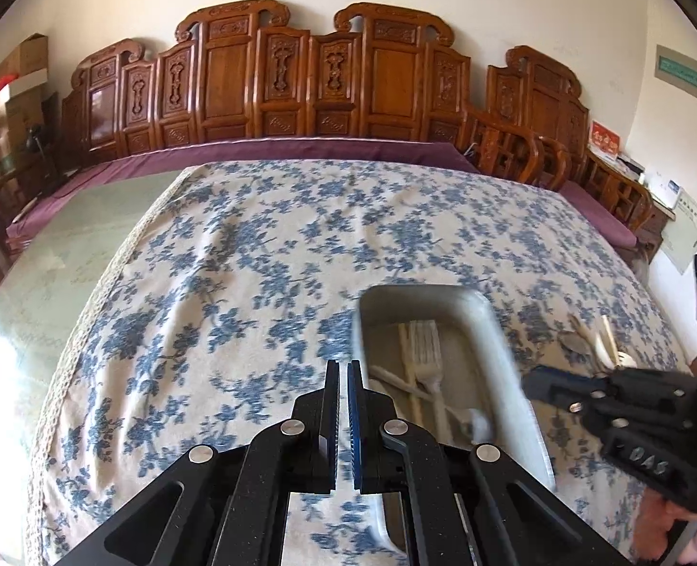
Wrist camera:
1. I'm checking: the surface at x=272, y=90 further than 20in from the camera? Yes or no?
Yes.
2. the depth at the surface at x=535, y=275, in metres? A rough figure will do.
0.37m.
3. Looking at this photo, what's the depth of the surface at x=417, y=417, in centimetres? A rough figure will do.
22cm.
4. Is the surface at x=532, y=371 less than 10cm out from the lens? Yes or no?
No.
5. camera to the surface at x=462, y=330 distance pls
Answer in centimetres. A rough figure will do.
28cm.
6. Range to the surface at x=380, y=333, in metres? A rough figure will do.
0.28m.
